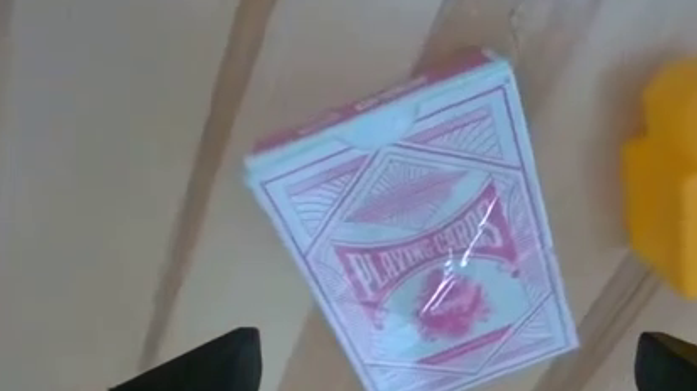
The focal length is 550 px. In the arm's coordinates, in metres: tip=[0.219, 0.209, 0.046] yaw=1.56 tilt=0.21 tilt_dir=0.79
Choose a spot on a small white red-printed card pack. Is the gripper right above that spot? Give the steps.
Small white red-printed card pack: at (394, 186)
Spot straight below the gripper: (421, 266)
Offset right in the image ≈ -0.007 m
Offset up in the image ≈ 0.023 m
Image right, in the arm's axes = (cos(yaw), sin(yaw)) = (cos(1.56), sin(1.56)) = (0.011, 1.000)
Image up, in the arm's axes = (-sin(yaw), cos(yaw)) = (-1.000, 0.011)
Move = offset right * image right + offset up * image up = -0.007 * (0.011, 1.000) + 0.023 * (-1.000, 0.011) = (-0.023, -0.007) m
New position = tip + move = (0.219, 0.209) + (-0.023, -0.007) = (0.196, 0.202) m
Distance to move = sqrt((-0.023)^2 + (-0.007)^2) = 0.024 m
Lined up (within 0.02 m)? 0.024 >= 0.02, so no
